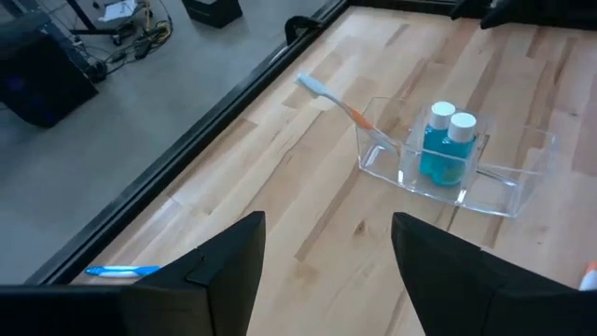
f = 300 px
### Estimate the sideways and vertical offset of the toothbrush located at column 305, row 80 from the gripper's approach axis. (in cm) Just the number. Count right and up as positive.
-0.7, 3.8

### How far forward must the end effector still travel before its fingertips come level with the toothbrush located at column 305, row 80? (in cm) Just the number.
20.2

